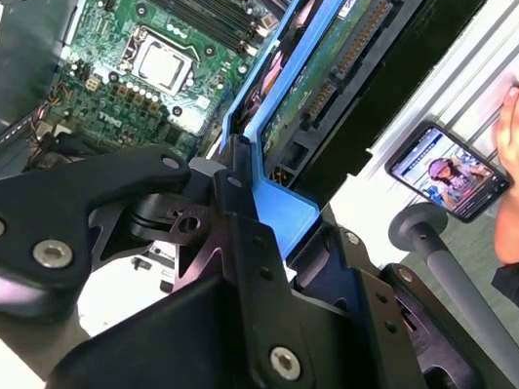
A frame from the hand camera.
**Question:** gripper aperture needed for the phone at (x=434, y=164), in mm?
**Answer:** ~79 millimeters.

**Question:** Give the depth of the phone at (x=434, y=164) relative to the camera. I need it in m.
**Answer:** ~0.476 meters.

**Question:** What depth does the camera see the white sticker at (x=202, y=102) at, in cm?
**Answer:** ~42.3 centimeters.

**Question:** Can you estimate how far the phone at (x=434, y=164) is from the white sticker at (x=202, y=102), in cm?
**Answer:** ~29.3 centimeters.

